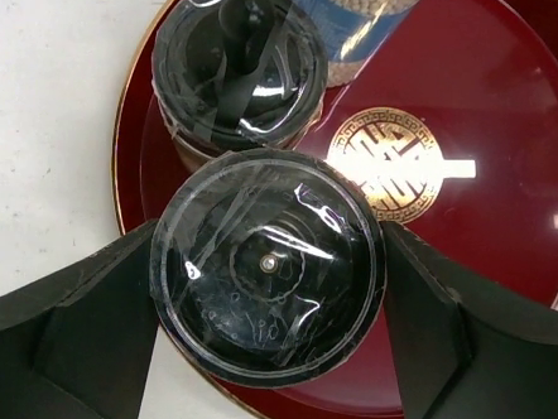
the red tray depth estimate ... 30.2cm
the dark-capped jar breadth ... 6.2cm
